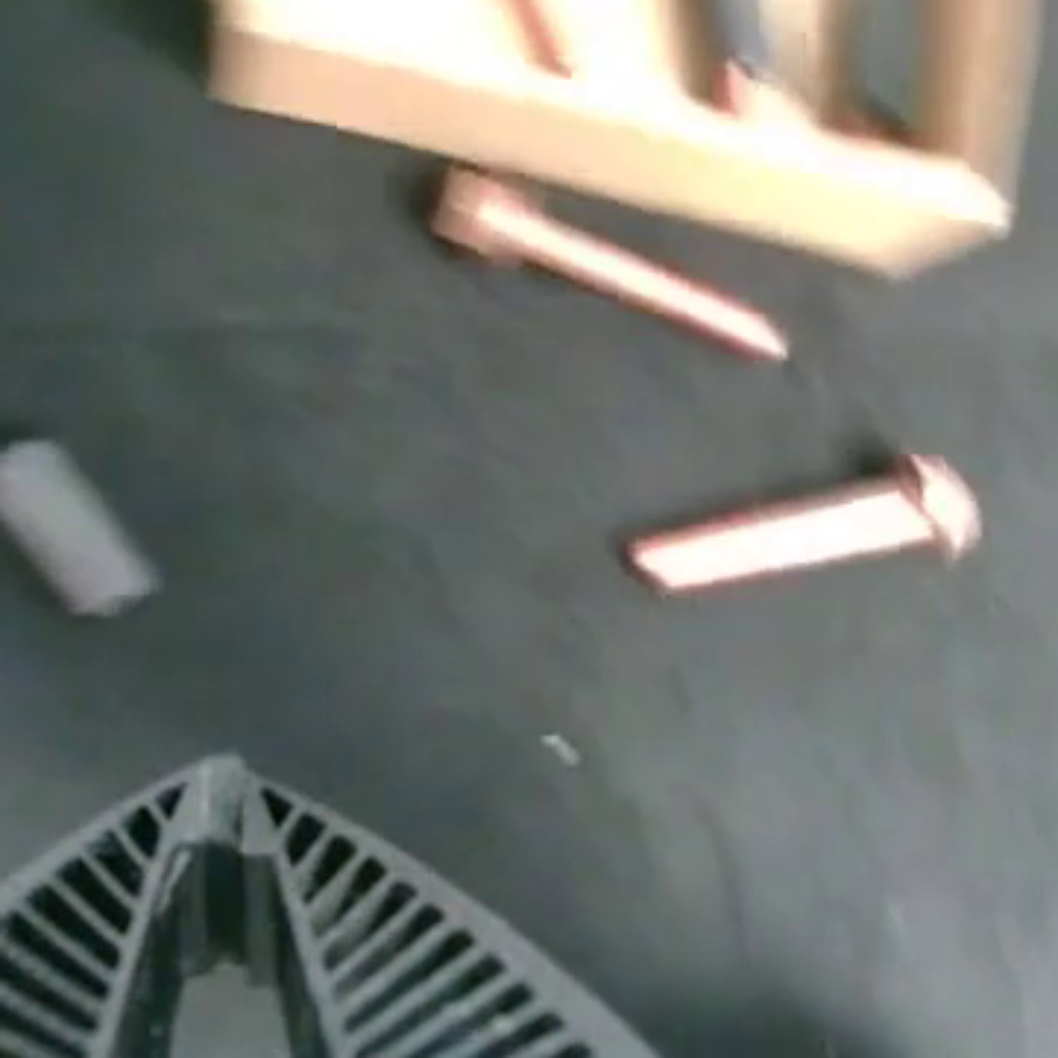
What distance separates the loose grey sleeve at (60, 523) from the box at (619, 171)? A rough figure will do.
6 inches
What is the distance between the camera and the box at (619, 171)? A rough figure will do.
11 inches
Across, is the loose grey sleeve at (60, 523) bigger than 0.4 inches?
yep
